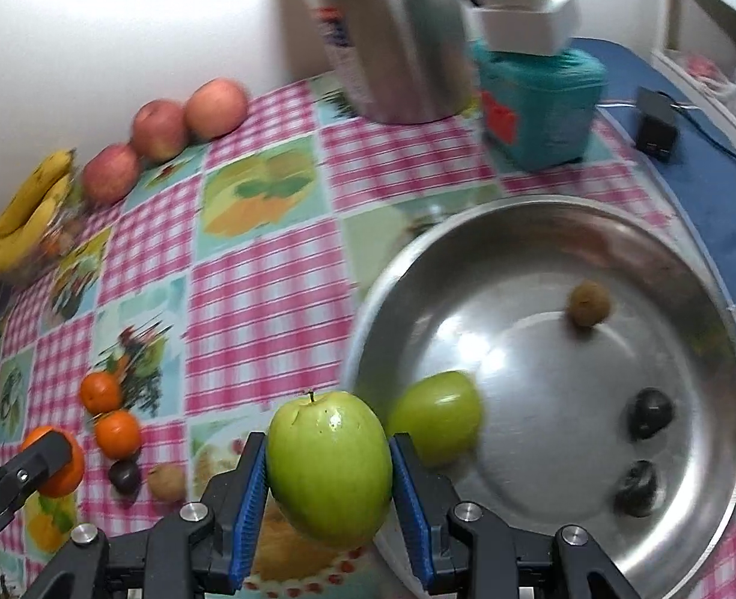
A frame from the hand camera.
- Using depth, how far is the spot at [246, 485] from the spot at [273, 114]? Answer in a sentence.
- The distance separating the spot at [246, 485] and the spot at [273, 114] is roughly 381 mm.
- Give the depth of the spot at [623, 331] relative to the camera. Answer in a sentence.
- Along the camera's viewing axis, the spot at [623, 331] is 176 mm out.
- What's farther from the viewpoint: the spot at [246, 485] or the spot at [429, 353]? Answer in a sentence.
- Out of the spot at [246, 485] and the spot at [429, 353], the one further from the camera is the spot at [429, 353].
